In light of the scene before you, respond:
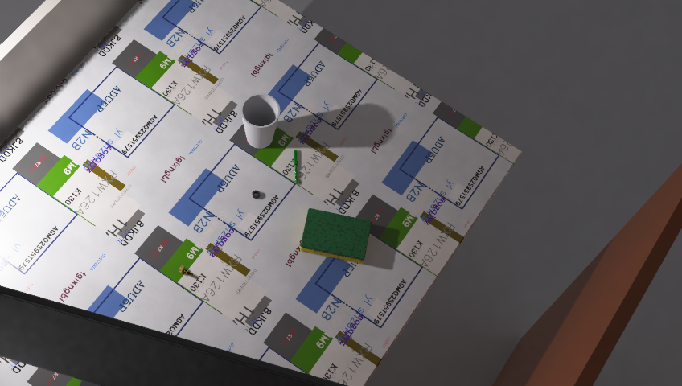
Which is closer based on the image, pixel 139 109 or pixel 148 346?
pixel 148 346

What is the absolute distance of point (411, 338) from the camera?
251.9 centimetres

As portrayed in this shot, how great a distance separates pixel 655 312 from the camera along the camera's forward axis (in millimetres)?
2607

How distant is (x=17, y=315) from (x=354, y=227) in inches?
26.65

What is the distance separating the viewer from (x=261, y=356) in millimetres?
1635

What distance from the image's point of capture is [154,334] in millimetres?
1106

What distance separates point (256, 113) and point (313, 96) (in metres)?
0.131

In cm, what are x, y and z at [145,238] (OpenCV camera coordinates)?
(-33.5, 7.8, 170.2)

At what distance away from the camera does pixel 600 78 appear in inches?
113.91

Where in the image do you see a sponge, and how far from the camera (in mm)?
(335, 236), 1708 mm

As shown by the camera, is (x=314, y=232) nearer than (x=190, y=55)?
Yes

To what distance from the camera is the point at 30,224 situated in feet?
5.555

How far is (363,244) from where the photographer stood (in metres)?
1.706

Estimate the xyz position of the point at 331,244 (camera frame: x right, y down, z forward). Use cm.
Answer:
(-1.6, 8.8, 170.1)

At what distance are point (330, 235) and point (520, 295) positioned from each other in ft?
3.380

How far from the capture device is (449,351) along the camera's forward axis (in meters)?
2.514

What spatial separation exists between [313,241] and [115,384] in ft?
1.454
